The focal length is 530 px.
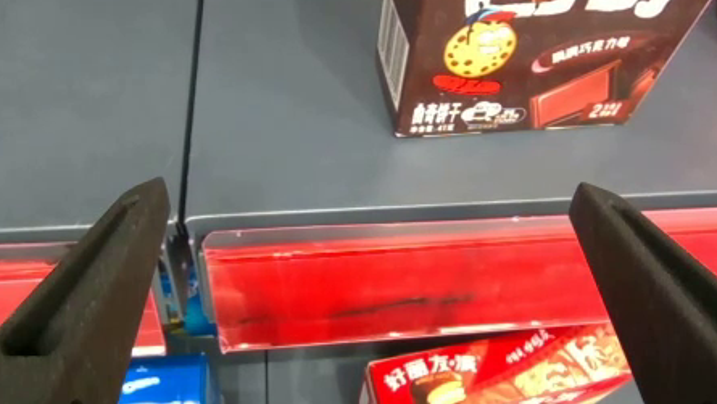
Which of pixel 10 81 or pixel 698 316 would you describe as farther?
pixel 10 81

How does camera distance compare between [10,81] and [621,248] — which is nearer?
[621,248]

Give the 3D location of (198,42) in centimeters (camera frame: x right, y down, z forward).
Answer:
(-6.6, -6.6, 21.5)

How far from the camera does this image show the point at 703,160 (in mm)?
194

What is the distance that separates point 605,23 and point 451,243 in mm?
81

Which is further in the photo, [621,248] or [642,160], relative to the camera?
[642,160]

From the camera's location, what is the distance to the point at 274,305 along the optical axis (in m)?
0.169

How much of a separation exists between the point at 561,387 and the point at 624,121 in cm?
30.1

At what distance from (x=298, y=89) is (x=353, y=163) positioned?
0.041 metres

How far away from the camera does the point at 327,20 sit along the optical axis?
0.227m

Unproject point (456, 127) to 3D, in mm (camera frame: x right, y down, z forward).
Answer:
(35, -26, 188)

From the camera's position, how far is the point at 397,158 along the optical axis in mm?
186

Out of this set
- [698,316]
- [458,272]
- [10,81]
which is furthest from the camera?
[10,81]

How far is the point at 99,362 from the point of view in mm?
82

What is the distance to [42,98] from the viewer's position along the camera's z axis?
0.627 feet

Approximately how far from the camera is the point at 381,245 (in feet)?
0.544

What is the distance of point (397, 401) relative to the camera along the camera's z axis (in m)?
0.414

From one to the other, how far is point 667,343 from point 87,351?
9.5cm

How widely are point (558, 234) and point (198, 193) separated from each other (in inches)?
4.66

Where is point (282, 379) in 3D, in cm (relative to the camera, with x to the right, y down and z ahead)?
(-7.6, 17.7, 51.6)

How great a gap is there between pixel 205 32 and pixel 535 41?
132 millimetres

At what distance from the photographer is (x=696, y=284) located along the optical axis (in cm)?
9.2

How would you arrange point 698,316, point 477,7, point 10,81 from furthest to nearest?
point 10,81, point 477,7, point 698,316
